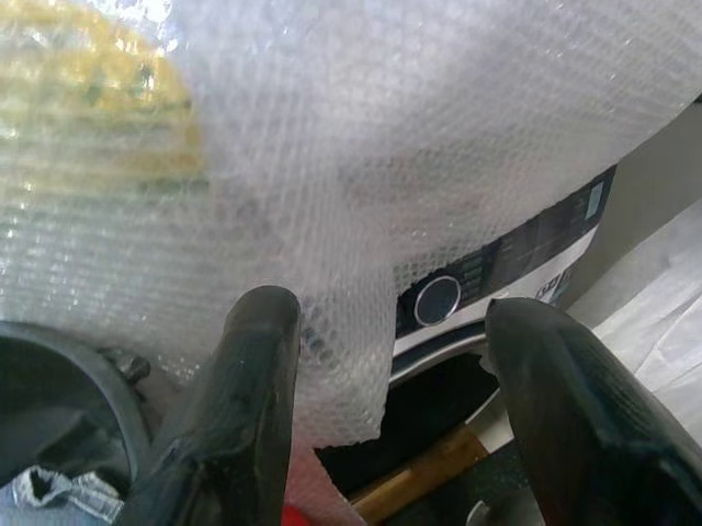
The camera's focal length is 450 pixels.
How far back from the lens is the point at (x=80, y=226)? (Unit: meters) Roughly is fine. Roughly 0.16 meters
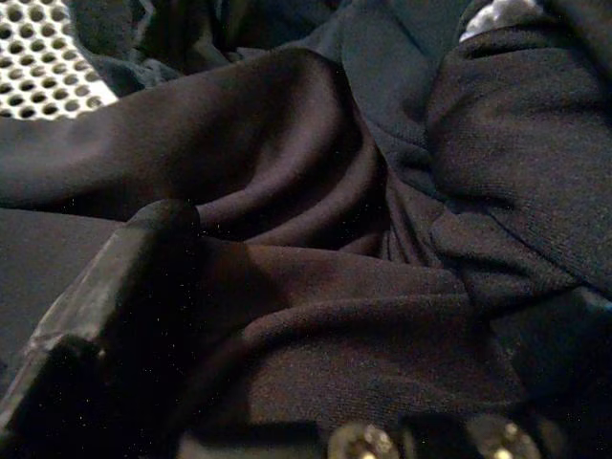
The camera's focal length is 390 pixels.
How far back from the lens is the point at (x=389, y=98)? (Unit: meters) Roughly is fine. Roughly 0.12 meters
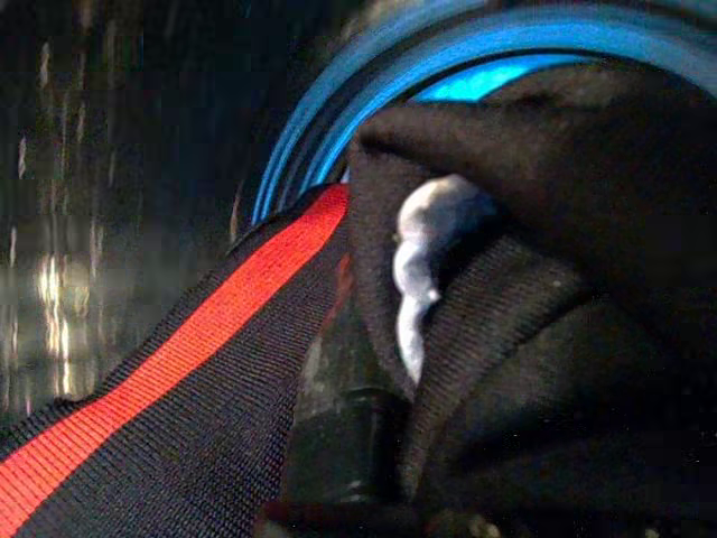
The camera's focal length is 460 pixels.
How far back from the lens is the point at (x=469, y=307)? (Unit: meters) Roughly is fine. Roughly 0.06 meters
